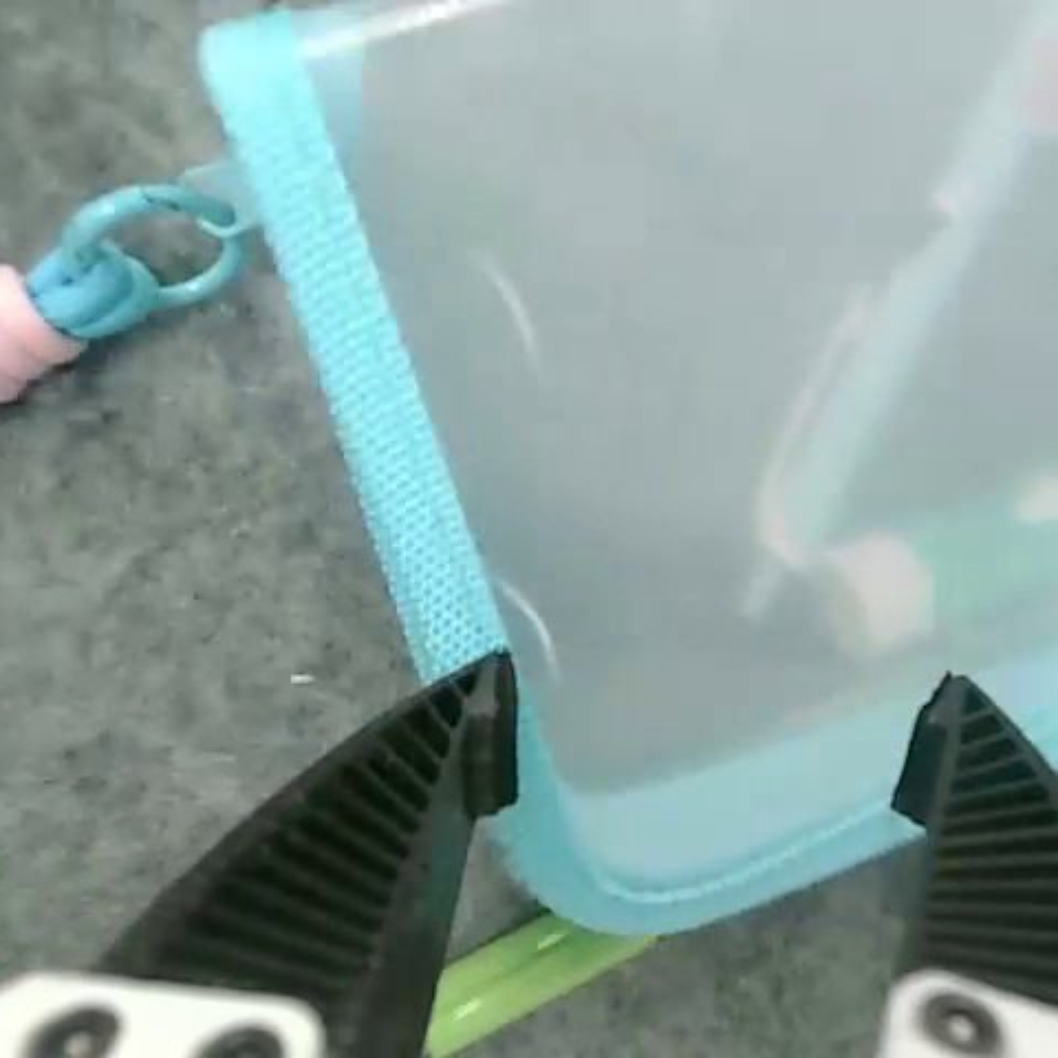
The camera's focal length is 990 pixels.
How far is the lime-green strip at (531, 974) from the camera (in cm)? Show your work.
True size ~ 1.3 cm
Opposite edges: (509, 932), (548, 1004)
Size in pixels = sqrt((548 - 509)**2 + (1004 - 932)**2) = 82 px
Depth = focal length * true size / size in pixels = 990 * 1.3 / 82 = 15.7 cm
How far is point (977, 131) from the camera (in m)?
0.167
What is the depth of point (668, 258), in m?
0.159
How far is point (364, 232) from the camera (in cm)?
15.0
